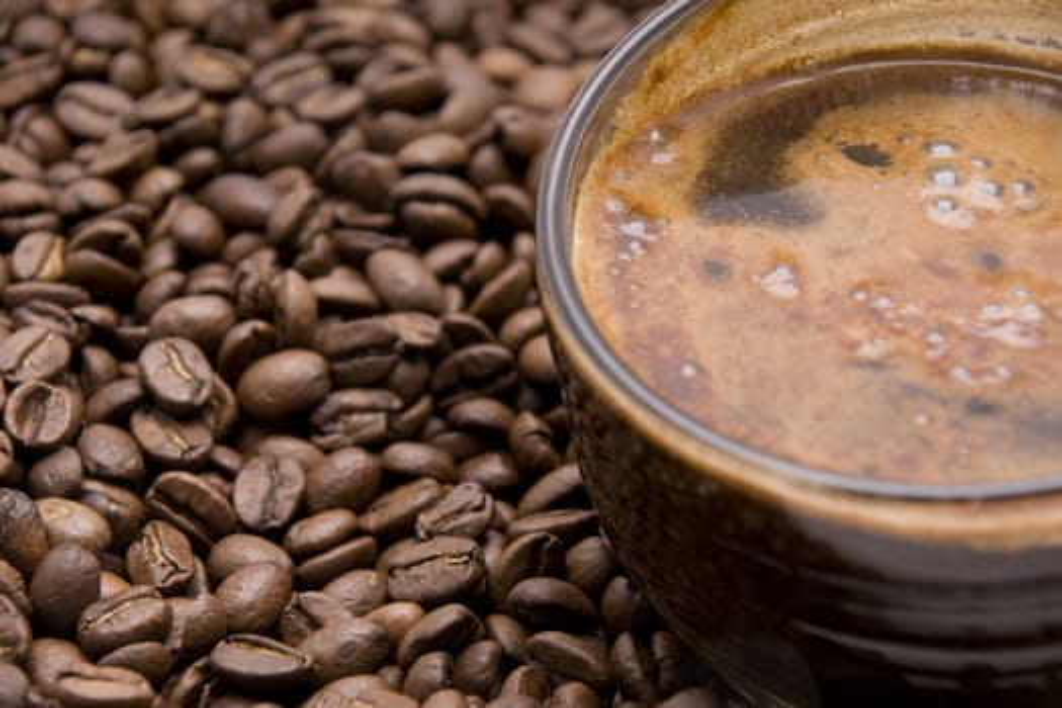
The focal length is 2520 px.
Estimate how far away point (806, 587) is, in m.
0.237
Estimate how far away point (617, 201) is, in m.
0.271
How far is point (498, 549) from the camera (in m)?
0.292
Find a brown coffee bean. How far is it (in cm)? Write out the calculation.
Position in the image: (259, 664)
Endpoints: (211, 656), (312, 672)
Apparent size = √((312 − 211)² + (672 − 656)²) = 102 px
Physical size ≈ 1.1 cm
Distance = focal length × physical size ÷ apparent size = 2520 × 1.1 ÷ 102 = 27.2 cm
